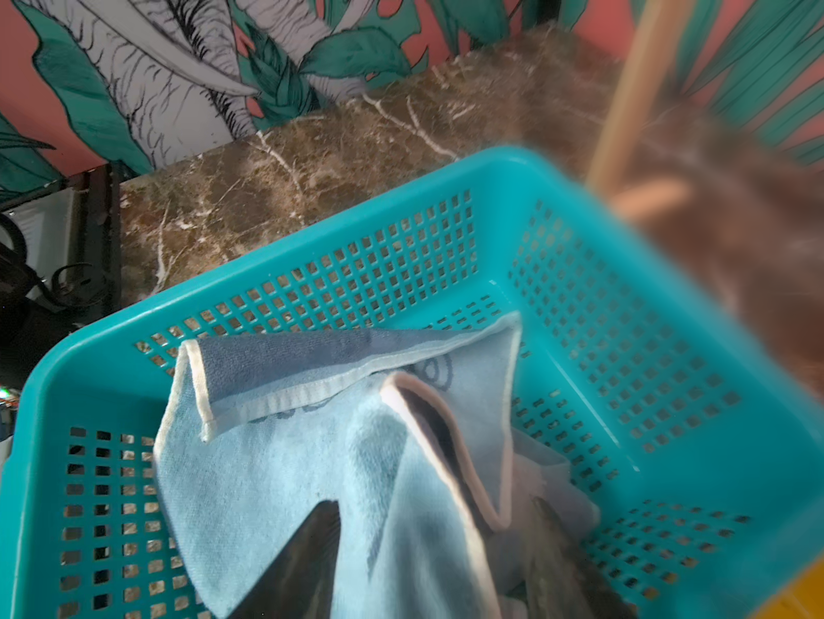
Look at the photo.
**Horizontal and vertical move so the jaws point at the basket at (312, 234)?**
left: 7.8 cm, then up: 3.1 cm

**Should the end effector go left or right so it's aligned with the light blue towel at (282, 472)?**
left

